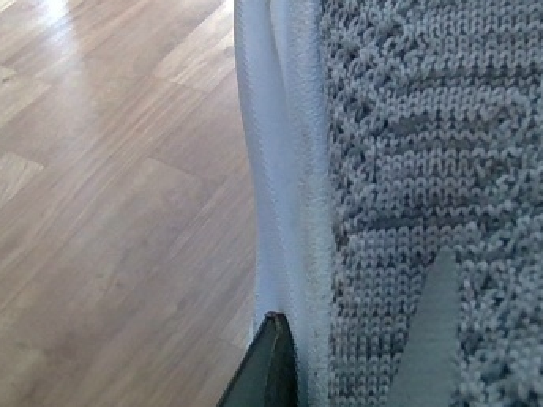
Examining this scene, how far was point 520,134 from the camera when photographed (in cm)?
7.0

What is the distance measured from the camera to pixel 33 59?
0.984 m

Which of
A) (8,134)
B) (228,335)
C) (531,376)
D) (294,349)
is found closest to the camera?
(531,376)

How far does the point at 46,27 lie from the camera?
103.7 centimetres

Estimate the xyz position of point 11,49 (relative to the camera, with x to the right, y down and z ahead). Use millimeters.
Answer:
(-416, -247, 1008)

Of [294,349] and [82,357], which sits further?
[82,357]

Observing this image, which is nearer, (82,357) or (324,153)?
(324,153)

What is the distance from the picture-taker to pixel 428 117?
77 mm

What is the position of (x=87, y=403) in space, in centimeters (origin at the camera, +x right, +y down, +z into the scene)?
(-17.5, 19.0, 60.2)

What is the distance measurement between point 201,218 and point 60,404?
24.4 cm

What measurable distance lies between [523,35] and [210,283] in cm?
61.0

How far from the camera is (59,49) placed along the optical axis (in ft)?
3.250

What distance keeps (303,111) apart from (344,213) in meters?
0.021

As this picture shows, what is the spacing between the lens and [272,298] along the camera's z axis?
10.0 cm

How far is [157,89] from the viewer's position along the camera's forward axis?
2.918ft

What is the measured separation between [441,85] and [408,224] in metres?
0.018

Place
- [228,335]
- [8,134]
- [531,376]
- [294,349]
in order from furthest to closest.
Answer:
[8,134], [228,335], [294,349], [531,376]

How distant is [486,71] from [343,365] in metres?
0.040

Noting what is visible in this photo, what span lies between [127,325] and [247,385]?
597 mm

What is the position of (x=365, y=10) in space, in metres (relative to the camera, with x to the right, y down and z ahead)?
(0.013, -0.028, 0.089)

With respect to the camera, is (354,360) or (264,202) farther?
(264,202)

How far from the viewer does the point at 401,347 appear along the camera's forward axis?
7.4cm

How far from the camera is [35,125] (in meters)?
0.875
